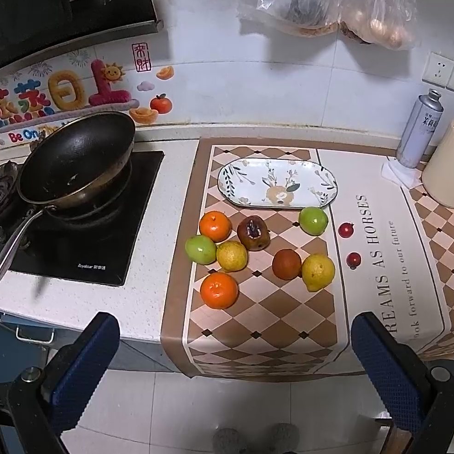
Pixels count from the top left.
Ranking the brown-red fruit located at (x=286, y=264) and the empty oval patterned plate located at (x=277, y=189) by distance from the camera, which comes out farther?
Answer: the empty oval patterned plate
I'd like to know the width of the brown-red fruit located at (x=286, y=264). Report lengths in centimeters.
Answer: 5.4 cm
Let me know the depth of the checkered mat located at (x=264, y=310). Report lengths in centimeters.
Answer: 48.6 cm
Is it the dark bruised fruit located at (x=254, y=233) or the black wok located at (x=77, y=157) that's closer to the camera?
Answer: the dark bruised fruit
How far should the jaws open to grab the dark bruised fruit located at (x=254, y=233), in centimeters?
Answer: 5.7 cm
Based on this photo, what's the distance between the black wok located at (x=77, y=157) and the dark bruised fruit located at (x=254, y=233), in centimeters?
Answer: 50.8 cm
